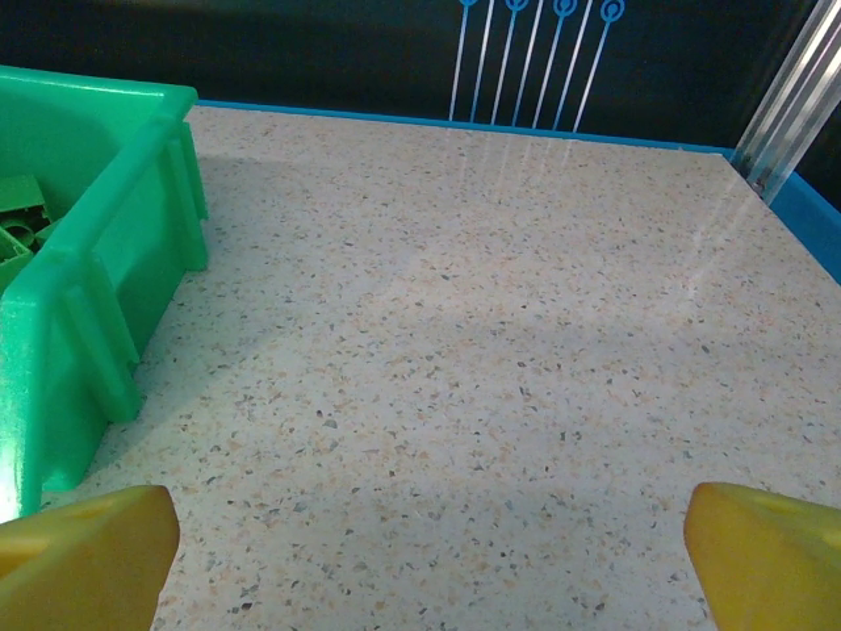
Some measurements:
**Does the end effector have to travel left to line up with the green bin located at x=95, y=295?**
yes

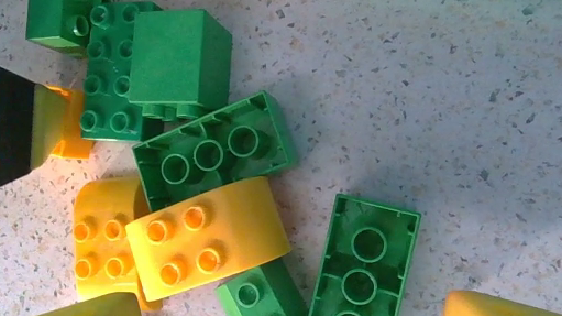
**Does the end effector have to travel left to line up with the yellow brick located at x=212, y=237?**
yes

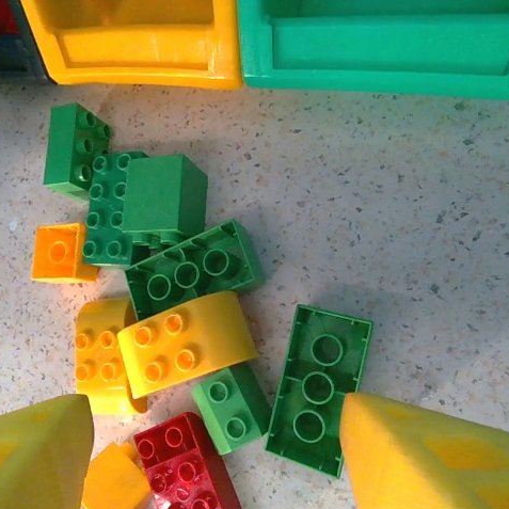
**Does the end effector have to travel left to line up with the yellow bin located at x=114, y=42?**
yes

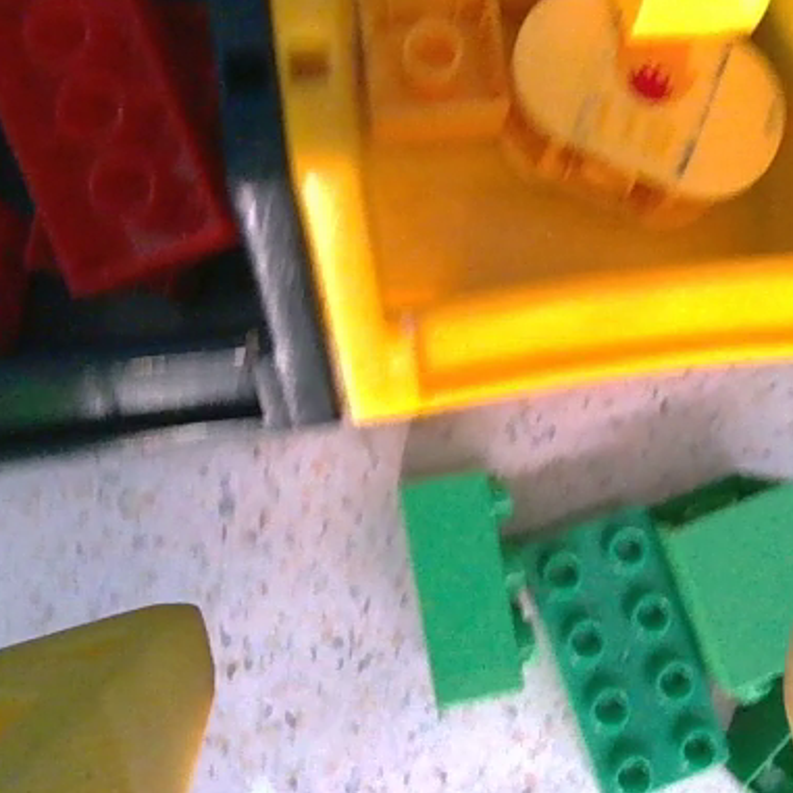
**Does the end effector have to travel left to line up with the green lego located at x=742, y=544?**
no

